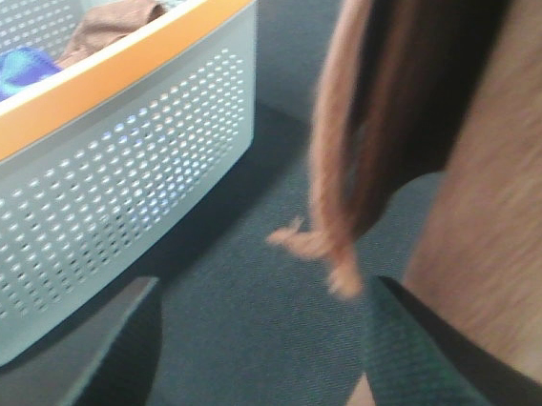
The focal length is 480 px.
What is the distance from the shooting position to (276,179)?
460 mm

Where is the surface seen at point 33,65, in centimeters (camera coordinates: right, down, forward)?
(-22.9, -13.3, 45.7)

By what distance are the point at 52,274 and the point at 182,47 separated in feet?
0.57

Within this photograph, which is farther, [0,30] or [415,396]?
[0,30]

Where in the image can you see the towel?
[337,165]

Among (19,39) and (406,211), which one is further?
(19,39)

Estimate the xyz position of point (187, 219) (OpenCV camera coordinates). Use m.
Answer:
(-0.075, 0.015, 0.428)

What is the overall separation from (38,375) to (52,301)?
285 millimetres

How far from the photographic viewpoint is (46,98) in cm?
24.1

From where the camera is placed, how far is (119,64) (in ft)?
0.88

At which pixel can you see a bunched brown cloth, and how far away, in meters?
(114, 17), 0.503 meters

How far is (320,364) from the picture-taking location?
34.1 cm

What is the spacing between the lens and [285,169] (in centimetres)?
47.0

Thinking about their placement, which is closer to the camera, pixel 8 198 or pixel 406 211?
pixel 8 198

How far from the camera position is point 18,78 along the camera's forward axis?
44.5 centimetres

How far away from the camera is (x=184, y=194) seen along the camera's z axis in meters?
0.41

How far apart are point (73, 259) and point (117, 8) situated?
1.009 feet

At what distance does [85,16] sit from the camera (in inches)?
20.39

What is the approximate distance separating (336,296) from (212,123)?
172 mm
